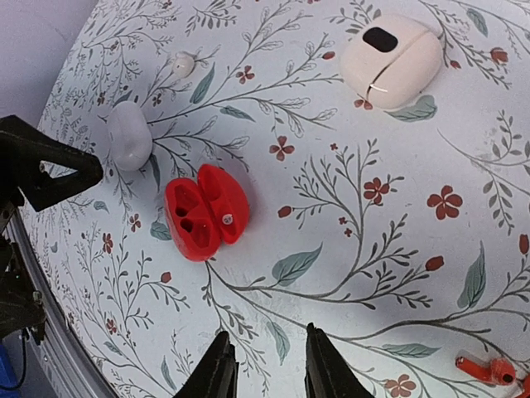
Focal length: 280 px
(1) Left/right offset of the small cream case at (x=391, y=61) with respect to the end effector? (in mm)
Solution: 57mm to the right
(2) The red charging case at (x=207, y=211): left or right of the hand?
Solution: left
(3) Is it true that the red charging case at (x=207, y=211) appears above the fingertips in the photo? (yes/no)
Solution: yes
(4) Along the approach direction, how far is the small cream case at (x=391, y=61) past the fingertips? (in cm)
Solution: 6.6cm
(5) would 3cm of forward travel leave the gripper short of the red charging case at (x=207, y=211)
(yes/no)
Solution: yes
